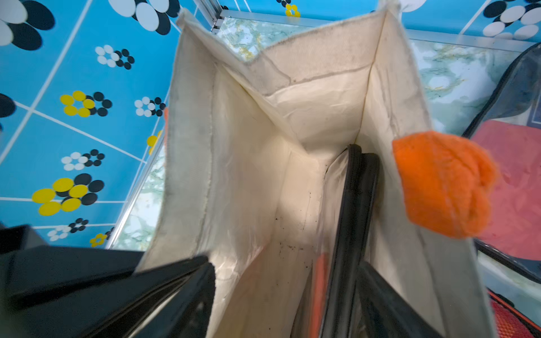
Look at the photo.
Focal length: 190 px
> Tell me: point (317, 203) or point (86, 222), which is nearer the camera?
1) point (317, 203)
2) point (86, 222)
1) point (317, 203)
> Quick sanity check: point (378, 91) more than 70 millimetres out from the camera?
1) No
2) Yes
2) Yes
> Depth reading at point (288, 251)?
1) 186 millimetres
2) 317 millimetres
3) 539 millimetres
2) 317 millimetres
> Need depth of point (138, 145) from the camera.
1) 102 millimetres
2) 469 millimetres
3) 1005 millimetres
4) 219 millimetres
2) 469 millimetres
> What's the camera depth reading for point (443, 15)?
1) 318 millimetres
2) 192 millimetres
1) 318 millimetres
> I want to know how far point (90, 106) is from the camera.
1) 373 millimetres
2) 180 millimetres
3) 772 millimetres
1) 373 millimetres
